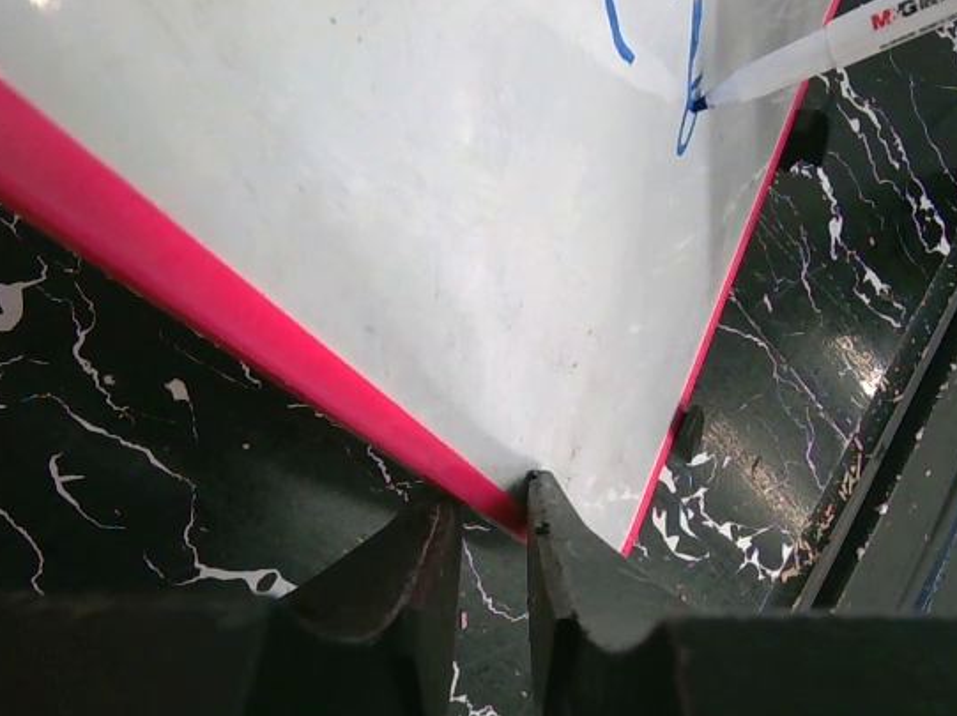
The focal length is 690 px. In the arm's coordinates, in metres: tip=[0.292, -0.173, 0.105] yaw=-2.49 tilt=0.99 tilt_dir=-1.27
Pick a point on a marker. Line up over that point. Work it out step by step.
Marker: pixel (872, 20)
Spot straight below the gripper: (490, 488)
Offset right in the image ≈ 0.068 m
Offset up in the image ≈ 0.101 m
Image right, in the arm's axes = (cos(yaw), sin(yaw)) = (cos(-2.49), sin(-2.49)) = (-0.795, -0.606)
Image up, in the arm's axes = (-sin(yaw), cos(yaw)) = (0.606, -0.795)
Move = offset right * image right + offset up * image up = 0.068 * (-0.795, -0.606) + 0.101 * (0.606, -0.795) = (0.007, -0.122) m
Target = tip + move = (0.292, -0.173) + (0.007, -0.122) = (0.299, -0.295) m
Distance to move = sqrt(0.007^2 + (-0.122)^2) = 0.122 m
Lined up before moving (within 0.02 m)? 0.122 >= 0.02, so no
